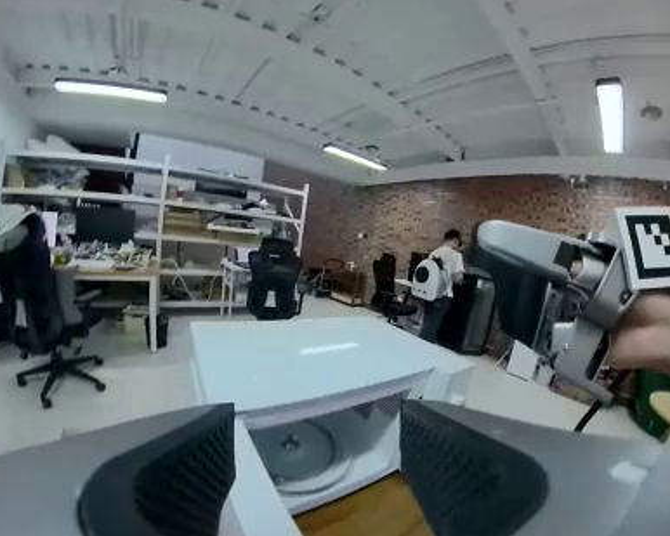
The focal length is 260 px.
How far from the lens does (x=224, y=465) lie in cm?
7.1

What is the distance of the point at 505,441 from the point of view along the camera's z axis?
4.9 centimetres

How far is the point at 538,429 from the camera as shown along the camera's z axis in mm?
53

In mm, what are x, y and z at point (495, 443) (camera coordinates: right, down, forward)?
(40, 42, 51)

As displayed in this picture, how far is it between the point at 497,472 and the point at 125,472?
87 mm

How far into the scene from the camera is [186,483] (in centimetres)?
5.5

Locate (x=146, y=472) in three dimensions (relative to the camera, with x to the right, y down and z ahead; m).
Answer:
(-0.045, 0.049, 0.043)

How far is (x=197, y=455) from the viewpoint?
0.061 m

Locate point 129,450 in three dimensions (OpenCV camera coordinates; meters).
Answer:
(-0.049, 0.044, 0.044)

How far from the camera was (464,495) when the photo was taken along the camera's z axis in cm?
5.4

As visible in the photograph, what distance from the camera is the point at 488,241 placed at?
196 millimetres

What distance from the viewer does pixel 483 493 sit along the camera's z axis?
0.161 feet

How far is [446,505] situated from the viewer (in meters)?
0.058
